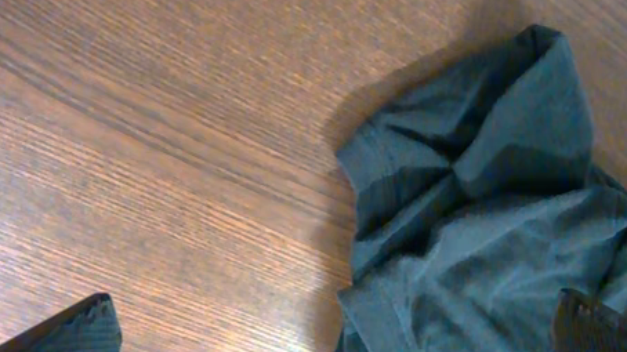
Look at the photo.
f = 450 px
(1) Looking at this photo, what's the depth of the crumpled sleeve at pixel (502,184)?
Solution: 0.243 meters
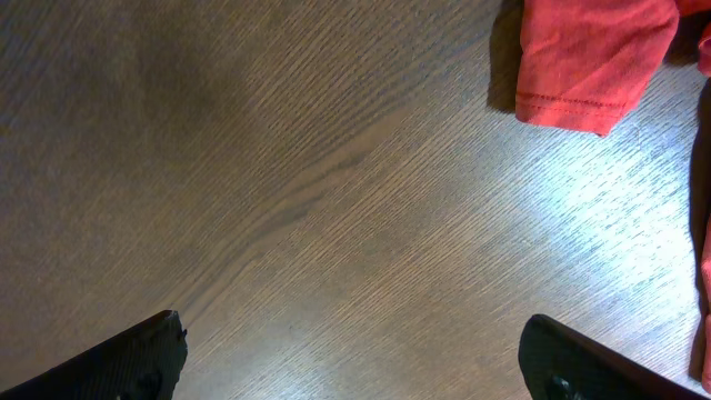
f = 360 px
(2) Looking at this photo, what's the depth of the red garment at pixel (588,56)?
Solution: 0.179 meters
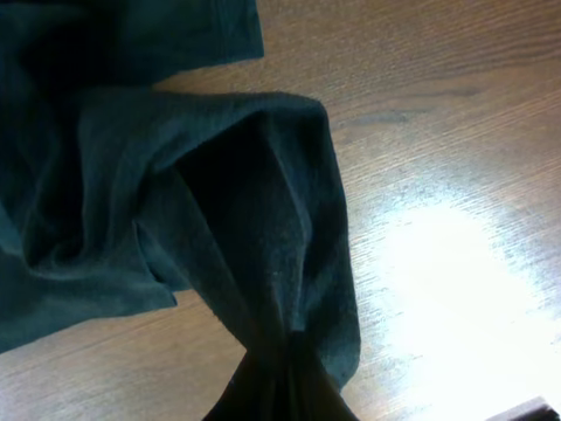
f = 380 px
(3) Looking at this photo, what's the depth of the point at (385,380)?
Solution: 0.323 meters
